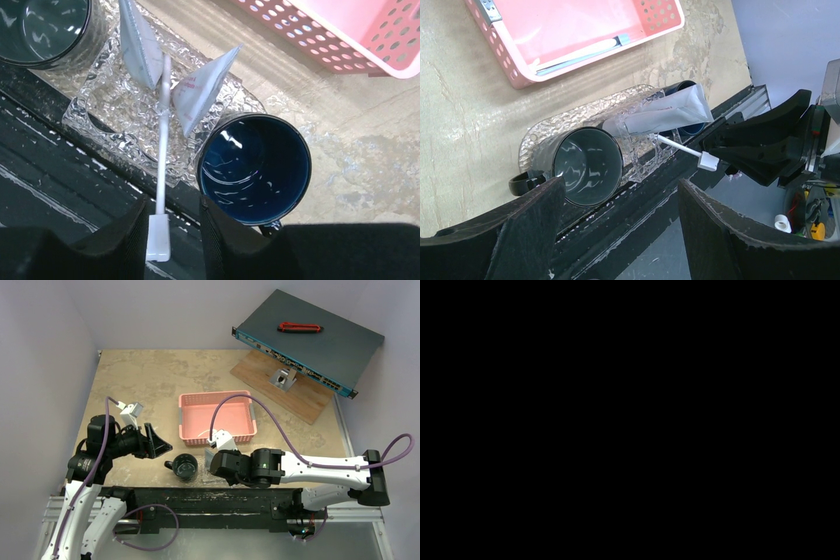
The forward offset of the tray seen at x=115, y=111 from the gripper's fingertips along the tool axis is 7.9 cm.
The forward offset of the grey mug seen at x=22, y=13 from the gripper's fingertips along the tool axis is 17.4 cm.
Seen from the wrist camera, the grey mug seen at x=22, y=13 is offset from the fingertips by 13.8 cm left.
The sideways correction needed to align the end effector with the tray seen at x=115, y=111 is 4.5 cm left.
